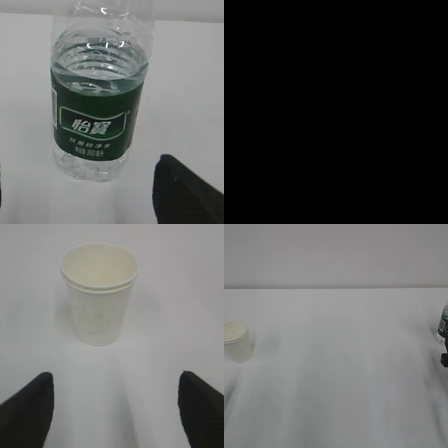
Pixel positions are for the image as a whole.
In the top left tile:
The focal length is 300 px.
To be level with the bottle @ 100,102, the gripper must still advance 5.3 cm.
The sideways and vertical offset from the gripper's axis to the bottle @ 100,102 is 1.6 cm right and 0.4 cm up.
